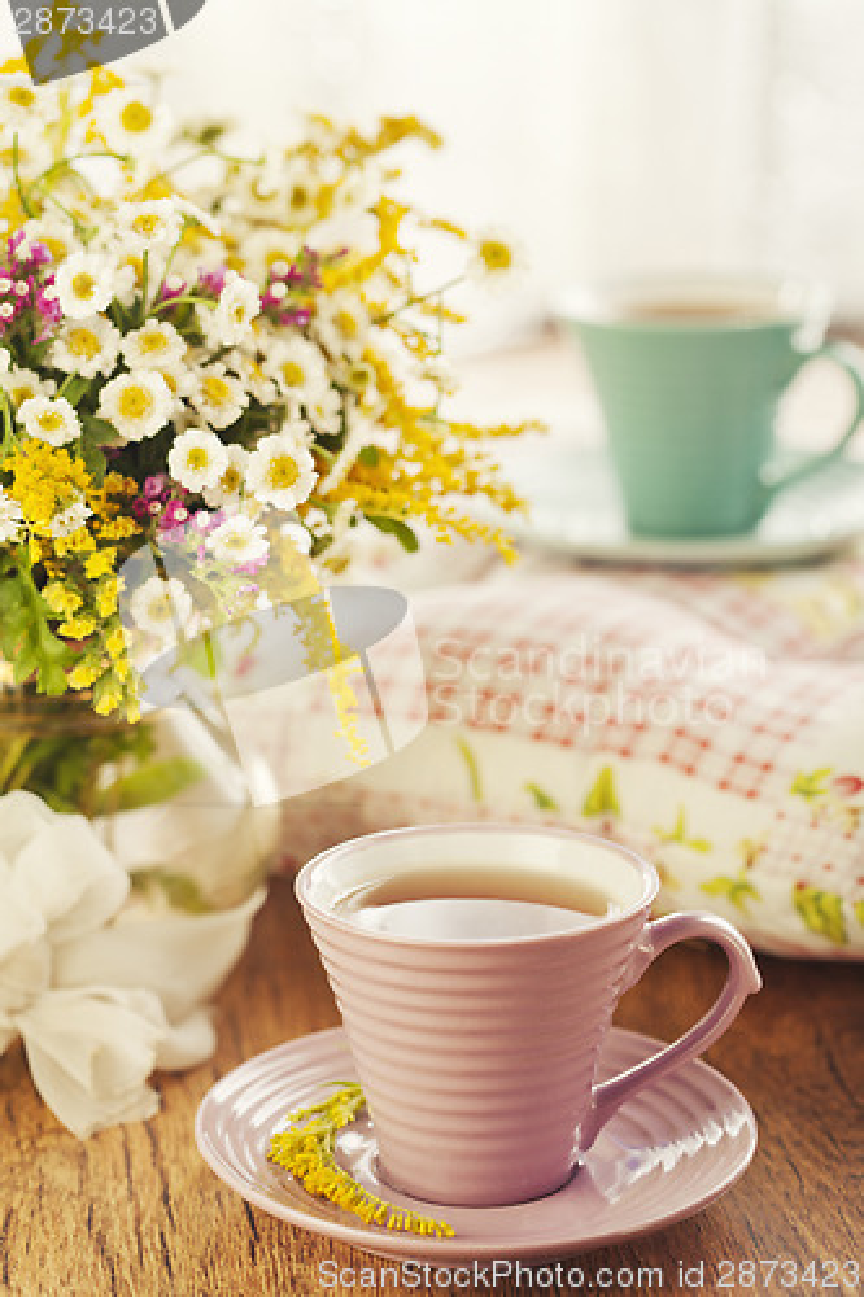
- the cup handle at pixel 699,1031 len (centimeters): 7.1
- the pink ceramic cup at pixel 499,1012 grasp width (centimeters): 9.5
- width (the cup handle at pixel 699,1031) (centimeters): 2.8
